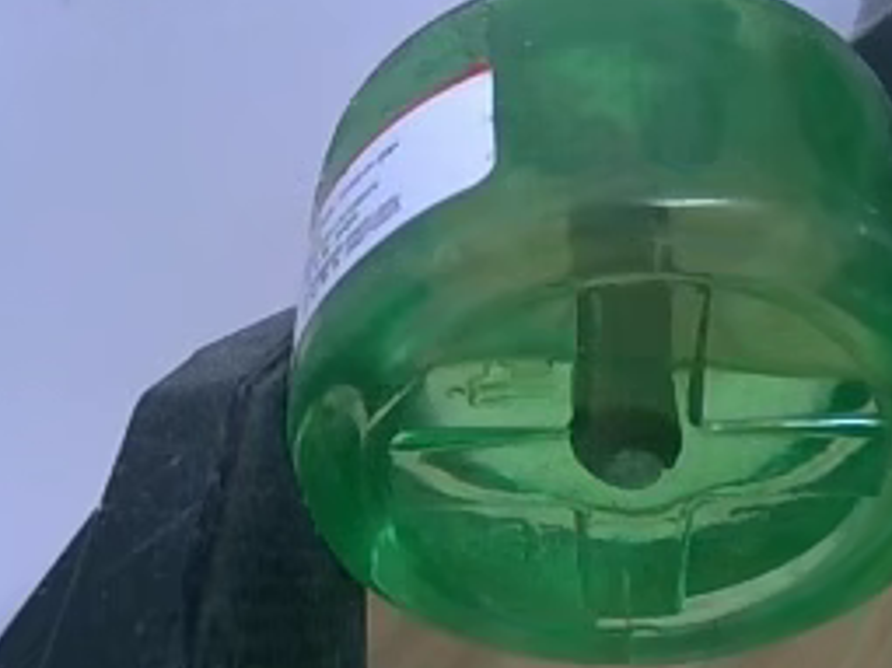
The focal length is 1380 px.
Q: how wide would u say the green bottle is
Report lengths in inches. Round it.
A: 2 in.
